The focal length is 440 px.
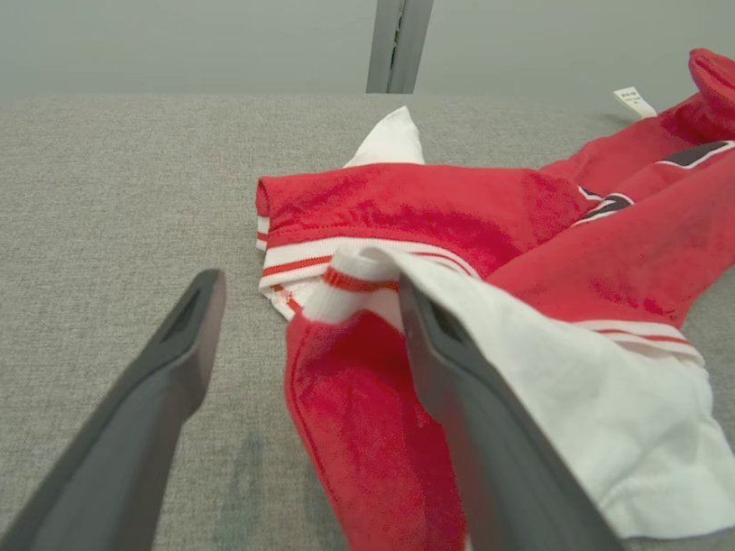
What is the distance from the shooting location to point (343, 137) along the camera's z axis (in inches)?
11.46

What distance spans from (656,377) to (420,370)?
0.10m

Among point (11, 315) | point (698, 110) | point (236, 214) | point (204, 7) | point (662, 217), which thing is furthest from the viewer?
point (204, 7)

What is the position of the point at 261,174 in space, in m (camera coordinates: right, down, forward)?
(-0.060, -0.058, 0.246)

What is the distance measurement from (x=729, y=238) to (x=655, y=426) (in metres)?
0.13

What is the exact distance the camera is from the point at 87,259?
7.19 inches

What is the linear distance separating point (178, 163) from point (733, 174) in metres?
0.28

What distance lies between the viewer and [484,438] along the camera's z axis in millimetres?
70

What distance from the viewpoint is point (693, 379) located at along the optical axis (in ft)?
0.52

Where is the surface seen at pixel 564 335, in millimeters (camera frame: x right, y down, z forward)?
(53, 16, 129)

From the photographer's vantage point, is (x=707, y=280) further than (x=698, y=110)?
No

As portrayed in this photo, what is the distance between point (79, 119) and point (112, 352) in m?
0.21

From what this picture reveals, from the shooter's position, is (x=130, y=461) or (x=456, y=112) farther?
(x=456, y=112)

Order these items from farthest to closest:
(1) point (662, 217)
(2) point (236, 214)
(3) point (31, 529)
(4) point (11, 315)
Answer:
(2) point (236, 214), (1) point (662, 217), (4) point (11, 315), (3) point (31, 529)

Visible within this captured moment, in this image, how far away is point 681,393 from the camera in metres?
0.15

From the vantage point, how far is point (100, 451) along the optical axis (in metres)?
0.06

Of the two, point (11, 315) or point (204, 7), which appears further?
point (204, 7)

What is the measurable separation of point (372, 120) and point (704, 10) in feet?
2.24

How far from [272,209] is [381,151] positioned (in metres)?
0.06

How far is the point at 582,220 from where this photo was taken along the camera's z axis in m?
0.20

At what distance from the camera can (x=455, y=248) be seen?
0.18 meters

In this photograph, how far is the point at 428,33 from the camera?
0.62 meters

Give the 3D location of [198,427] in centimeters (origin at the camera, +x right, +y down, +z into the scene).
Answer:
(-5.7, 5.1, 14.3)
